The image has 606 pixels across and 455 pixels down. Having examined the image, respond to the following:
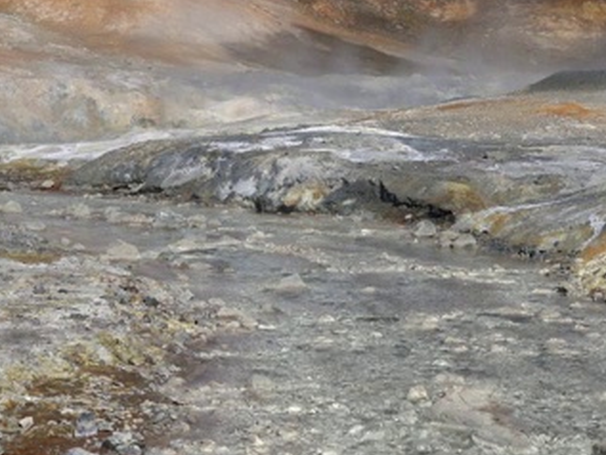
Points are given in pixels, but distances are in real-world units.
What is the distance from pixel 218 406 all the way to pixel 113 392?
0.81 meters

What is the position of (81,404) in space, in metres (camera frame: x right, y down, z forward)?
(-1.60, 1.28, 8.50)

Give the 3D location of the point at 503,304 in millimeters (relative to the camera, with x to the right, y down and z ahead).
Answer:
(2225, 858, 12847)

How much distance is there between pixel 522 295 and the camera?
528 inches

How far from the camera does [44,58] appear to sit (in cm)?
3545

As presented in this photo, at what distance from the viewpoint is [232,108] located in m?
33.3

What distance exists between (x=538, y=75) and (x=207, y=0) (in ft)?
43.2

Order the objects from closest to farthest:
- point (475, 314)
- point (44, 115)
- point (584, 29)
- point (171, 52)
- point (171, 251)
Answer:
point (475, 314)
point (171, 251)
point (44, 115)
point (171, 52)
point (584, 29)

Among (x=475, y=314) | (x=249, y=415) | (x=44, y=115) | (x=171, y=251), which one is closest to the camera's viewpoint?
(x=249, y=415)

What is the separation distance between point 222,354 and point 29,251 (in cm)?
443

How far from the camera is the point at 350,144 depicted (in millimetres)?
22891

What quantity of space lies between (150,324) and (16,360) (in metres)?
2.00

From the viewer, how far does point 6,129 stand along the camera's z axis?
30670mm

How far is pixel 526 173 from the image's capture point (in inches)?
785

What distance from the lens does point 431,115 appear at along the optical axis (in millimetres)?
27441

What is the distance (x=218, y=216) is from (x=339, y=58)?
24.4 metres

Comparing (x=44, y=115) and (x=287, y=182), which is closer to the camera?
(x=287, y=182)

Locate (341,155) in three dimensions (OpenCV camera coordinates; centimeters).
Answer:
(73, -137, 2223)

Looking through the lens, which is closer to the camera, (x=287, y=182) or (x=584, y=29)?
(x=287, y=182)

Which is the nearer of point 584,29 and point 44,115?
point 44,115

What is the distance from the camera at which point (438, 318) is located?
12.2m

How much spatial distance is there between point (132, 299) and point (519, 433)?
4.72 meters

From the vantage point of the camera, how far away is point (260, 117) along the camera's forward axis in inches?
1180
